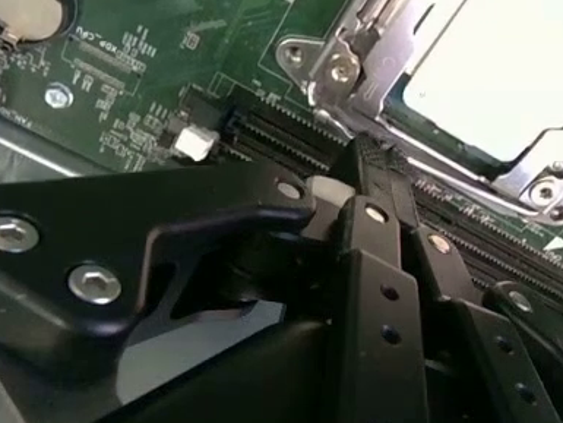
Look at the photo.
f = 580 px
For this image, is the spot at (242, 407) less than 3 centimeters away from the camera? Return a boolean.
False
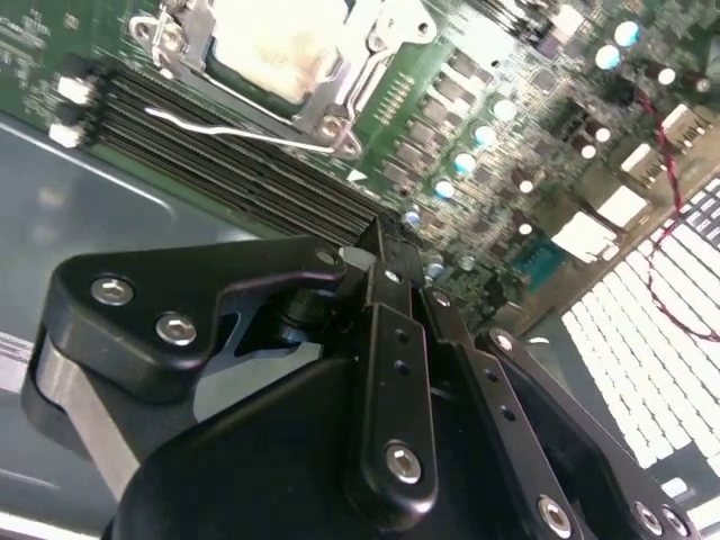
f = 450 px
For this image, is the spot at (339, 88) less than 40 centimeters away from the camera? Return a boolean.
True
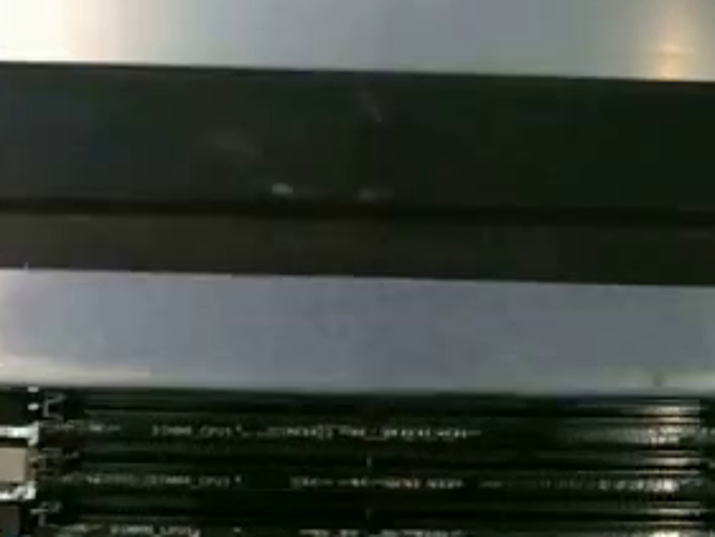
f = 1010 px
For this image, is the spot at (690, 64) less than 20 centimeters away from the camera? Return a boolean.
False
